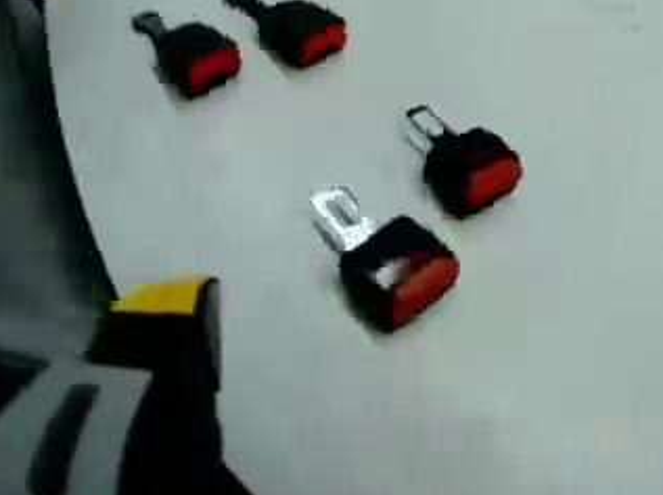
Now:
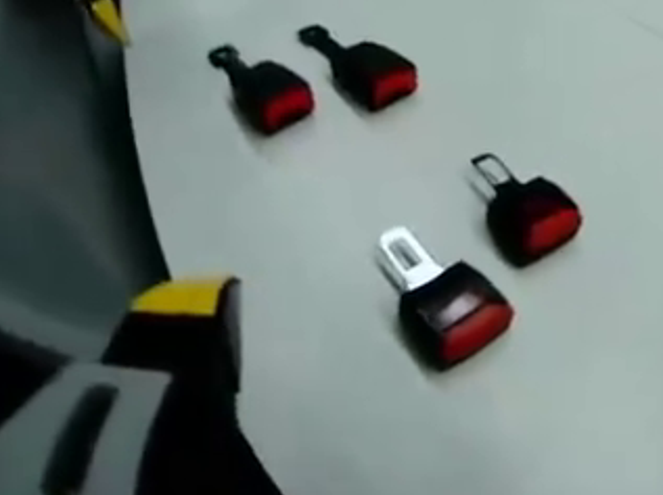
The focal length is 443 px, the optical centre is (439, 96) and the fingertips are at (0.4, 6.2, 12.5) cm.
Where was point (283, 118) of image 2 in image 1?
[209, 80]
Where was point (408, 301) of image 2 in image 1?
[349, 261]
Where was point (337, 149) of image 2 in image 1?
[265, 108]
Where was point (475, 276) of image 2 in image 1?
[418, 231]
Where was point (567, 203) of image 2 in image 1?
[507, 154]
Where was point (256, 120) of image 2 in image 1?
[181, 83]
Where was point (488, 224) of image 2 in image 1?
[425, 176]
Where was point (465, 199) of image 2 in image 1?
[399, 152]
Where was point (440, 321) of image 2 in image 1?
[387, 280]
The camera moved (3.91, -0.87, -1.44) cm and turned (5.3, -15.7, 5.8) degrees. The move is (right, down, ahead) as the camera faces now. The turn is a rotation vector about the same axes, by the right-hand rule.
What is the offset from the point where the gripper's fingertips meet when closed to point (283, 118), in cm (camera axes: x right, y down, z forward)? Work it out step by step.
In image 1: (209, 80)
Lens distortion: too large to triangulate
Depth by eye ≈ 32.8 cm
Right of the camera ≈ -12.1 cm
Down from the camera ≈ 1.7 cm
From the fingertips = (right, down, depth) − fingertips = (-12.1, 1.7, 32.8) − (0.4, 6.2, 12.5) = (-12.5, -4.5, 20.3) cm
Would the fingertips close on that exact spot? no
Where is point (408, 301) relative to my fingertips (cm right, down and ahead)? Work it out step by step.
In image 1: (349, 261)
Lens distortion: noticeable, but triangulation still works here
Without the rotation = (349, 261) rotated by (-5.3, 15.7, -5.8) degrees = (490, 310)
Parallax in x = 490 − 408 = 82 px
Pixels from centre = 490 − 439 = 51 px
Depth = (focal length × move right − pixels from centre × move ahead) ÷ parallax = (443 × 3.91 − 51 × (-1.44)) ÷ 82 = (1732.13 − (-73.44)) ÷ 82 = 1805.57 ÷ 82 = 22.0 cm
Right of the camera ≈ -1.6 cm
Down from the camera ≈ 11.1 cm
From the fingertips = (right, down, depth) − fingertips = (-1.6, 11.1, 22.0) − (0.4, 6.2, 12.5) = (-2.0, 4.9, 9.5) cm
Would the fingertips close on that exact spot? no
